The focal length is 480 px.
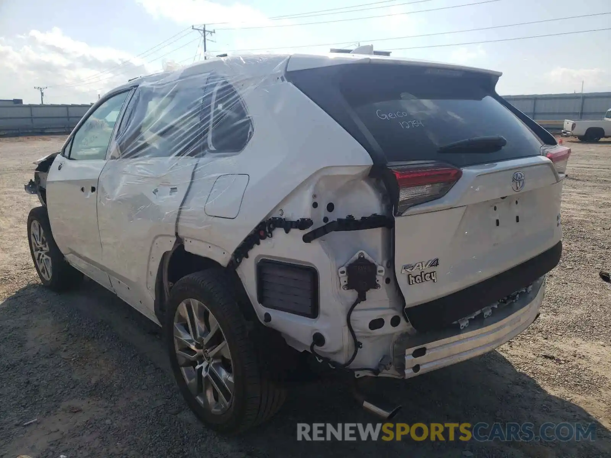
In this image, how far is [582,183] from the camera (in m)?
10.7

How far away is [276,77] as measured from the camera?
2449 millimetres

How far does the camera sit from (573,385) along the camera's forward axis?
3061mm

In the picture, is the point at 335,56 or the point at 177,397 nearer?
the point at 335,56

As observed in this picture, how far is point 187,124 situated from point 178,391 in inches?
67.1

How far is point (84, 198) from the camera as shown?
3.80 m

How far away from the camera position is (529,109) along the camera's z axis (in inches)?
1380

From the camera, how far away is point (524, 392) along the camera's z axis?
118 inches

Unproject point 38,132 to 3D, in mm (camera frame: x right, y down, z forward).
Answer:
(-20582, -7430, 36906)

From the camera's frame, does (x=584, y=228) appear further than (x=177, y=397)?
Yes

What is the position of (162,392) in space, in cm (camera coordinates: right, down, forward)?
(-92, 106, 309)

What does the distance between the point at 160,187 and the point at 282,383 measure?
139 centimetres

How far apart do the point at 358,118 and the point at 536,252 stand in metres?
1.35

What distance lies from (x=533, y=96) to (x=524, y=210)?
37085 millimetres

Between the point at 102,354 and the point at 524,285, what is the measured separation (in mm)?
2961

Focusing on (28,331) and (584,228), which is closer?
(28,331)

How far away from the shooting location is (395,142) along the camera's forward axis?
221 centimetres

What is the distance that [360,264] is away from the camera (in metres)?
2.05

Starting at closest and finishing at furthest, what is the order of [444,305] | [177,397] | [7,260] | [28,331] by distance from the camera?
[444,305] → [177,397] → [28,331] → [7,260]

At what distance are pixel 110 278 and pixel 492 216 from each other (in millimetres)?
2840

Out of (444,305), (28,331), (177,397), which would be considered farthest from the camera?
(28,331)

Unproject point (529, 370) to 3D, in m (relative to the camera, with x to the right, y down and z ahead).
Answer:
(1.52, 0.96, 3.25)

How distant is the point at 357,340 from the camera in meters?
2.09
